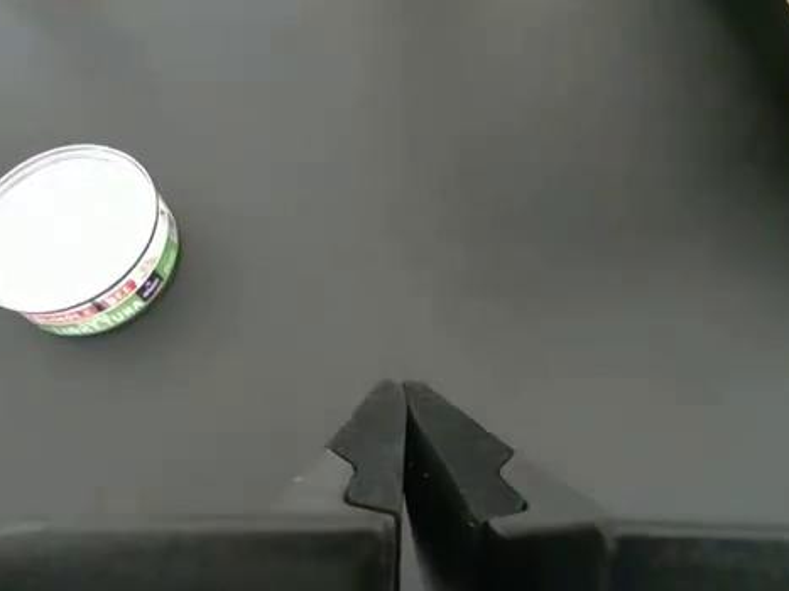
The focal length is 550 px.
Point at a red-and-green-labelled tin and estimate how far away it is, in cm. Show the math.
Location: (71, 238)
Opposite edges: (9, 308), (145, 172)
Size in pixels = sqrt((145 - 9)^2 + (308 - 172)^2) = 192 px
Real size ≈ 8.1 cm
Depth = focal length * real size / size in pixels = 550 * 8.1 / 192 = 23.2 cm
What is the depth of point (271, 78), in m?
0.31
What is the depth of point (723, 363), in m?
0.23
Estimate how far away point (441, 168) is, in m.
0.28
